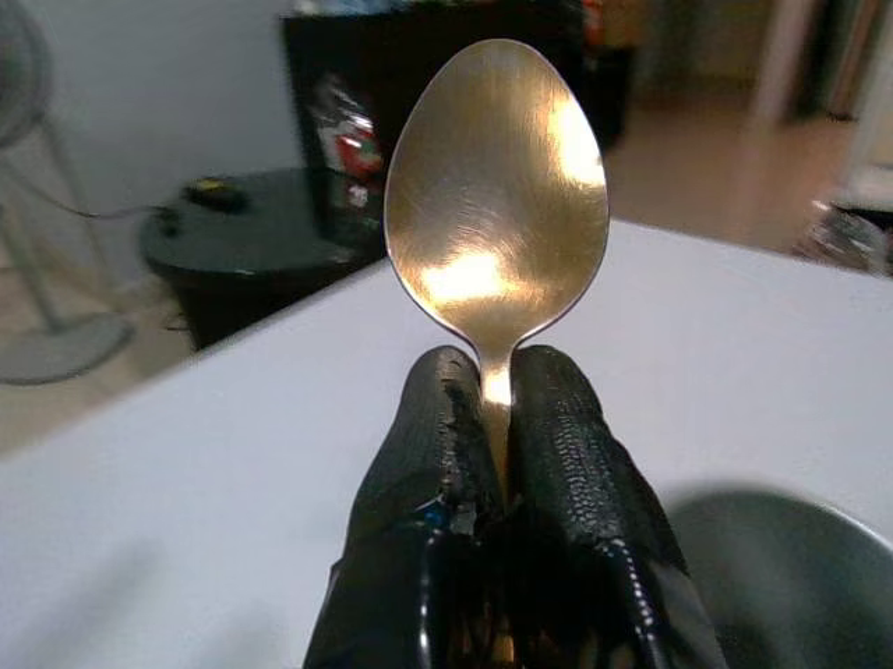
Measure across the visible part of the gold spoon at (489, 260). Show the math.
Actual size ≈ 4.2 cm
Opposite edges: (384, 217), (580, 298)
Apparent size = √((580 − 384)² + (298 − 217)²) = 212 px
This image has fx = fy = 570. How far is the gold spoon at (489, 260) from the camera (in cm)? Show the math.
Depth = focal length × actual size / apparent size = 570 × 4.2 / 212 = 11.3 cm
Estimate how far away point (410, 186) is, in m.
0.114
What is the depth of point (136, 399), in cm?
36.9
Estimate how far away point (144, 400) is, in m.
0.367
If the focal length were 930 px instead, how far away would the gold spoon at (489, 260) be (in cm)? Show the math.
Depth = focal length × actual size / apparent size = 930 × 4.2 / 212 = 18.4 cm
